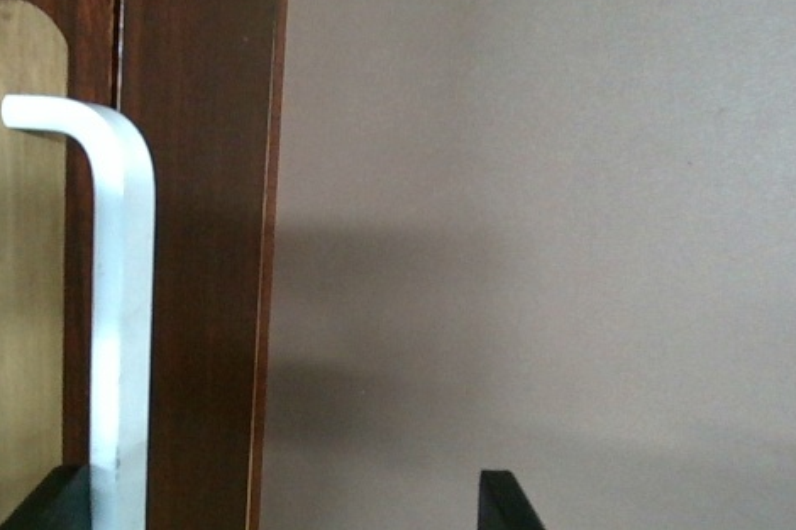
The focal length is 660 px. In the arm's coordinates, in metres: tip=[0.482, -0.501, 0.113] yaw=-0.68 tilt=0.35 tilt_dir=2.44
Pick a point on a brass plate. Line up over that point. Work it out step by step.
Brass plate: pixel (9, 268)
Where the gripper would land: (402, 378)
Offset right in the image ~ -0.053 m
Offset up in the image ~ 0.061 m
Image right, in the arm's axes = (cos(yaw), sin(yaw)) = (cos(-0.68), sin(-0.68)) = (0.778, -0.629)
Image up, in the arm's axes = (-sin(yaw), cos(yaw)) = (0.629, 0.778)
Move = offset right * image right + offset up * image up = -0.053 * (0.778, -0.629) + 0.061 * (0.629, 0.778) = (-0.003, 0.081) m
Goal = tip + move = (0.482, -0.501) + (-0.003, 0.081) = (0.479, -0.420) m
Distance to move = sqrt((-0.003)**2 + 0.081**2) = 0.081 m
Lined up to begin with (within 0.02 m)? 0.081 >= 0.02, so no
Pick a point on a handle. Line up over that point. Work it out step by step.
Handle: pixel (121, 353)
Where the gripper would land: (402, 378)
Offset right in the image ~ -0.022 m
Offset up in the image ~ 0.044 m
Image right, in the arm's axes = (cos(yaw), sin(yaw)) = (cos(-0.68), sin(-0.68)) = (0.778, -0.629)
Image up, in the arm's axes = (-sin(yaw), cos(yaw)) = (0.629, 0.778)
Move = offset right * image right + offset up * image up = -0.022 * (0.778, -0.629) + 0.044 * (0.629, 0.778) = (0.011, 0.048) m
Goal = tip + move = (0.482, -0.501) + (0.011, 0.048) = (0.493, -0.453) m
Distance to move = sqrt(0.011**2 + 0.048**2) = 0.049 m
Lined up to begin with (within 0.02 m)? 0.049 >= 0.02, so no
